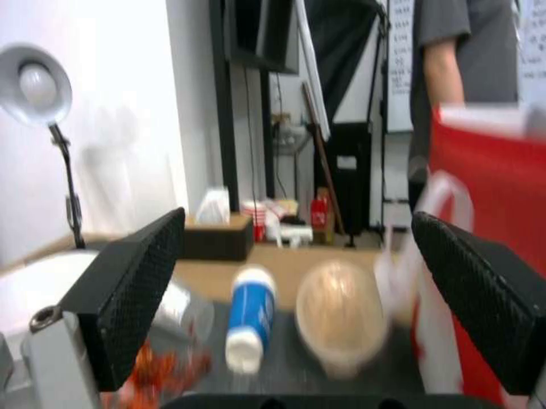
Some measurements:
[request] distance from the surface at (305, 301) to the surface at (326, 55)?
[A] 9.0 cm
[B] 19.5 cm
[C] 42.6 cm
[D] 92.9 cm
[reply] [D] 92.9 cm
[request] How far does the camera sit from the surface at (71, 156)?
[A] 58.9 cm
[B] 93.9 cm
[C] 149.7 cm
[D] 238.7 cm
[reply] [B] 93.9 cm
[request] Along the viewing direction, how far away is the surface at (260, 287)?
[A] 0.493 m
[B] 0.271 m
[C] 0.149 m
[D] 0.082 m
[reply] [A] 0.493 m
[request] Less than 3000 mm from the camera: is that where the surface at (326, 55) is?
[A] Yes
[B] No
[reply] [A] Yes
